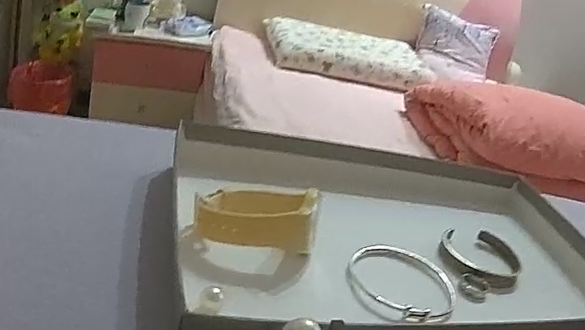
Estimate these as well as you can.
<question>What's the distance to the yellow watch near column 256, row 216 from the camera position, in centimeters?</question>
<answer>28.6 centimeters</answer>
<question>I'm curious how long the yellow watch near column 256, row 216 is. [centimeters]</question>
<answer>7.1 centimeters</answer>
